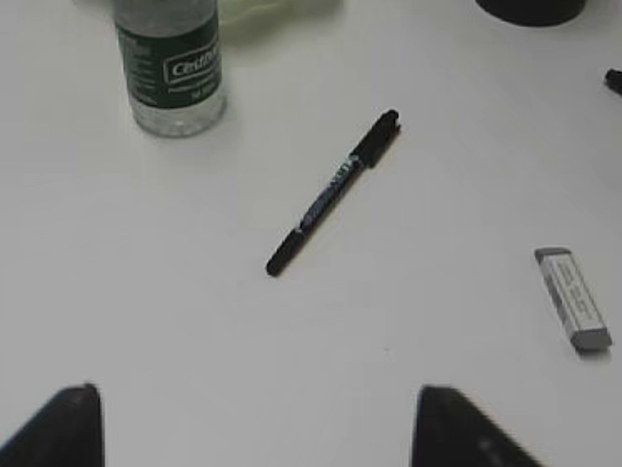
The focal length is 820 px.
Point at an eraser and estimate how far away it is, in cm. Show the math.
Pixel: (574, 301)
Edges: (551, 247), (596, 353)
Span in pixels = √((596 - 551)² + (353 - 247)²) = 115 px
Actual span ≈ 6.1 cm
Distance = focal length · actual span / span in pixels = 820 · 6.1 / 115 = 43.5 cm
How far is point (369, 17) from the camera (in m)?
0.580
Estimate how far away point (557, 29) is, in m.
0.564
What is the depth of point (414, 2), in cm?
58.9
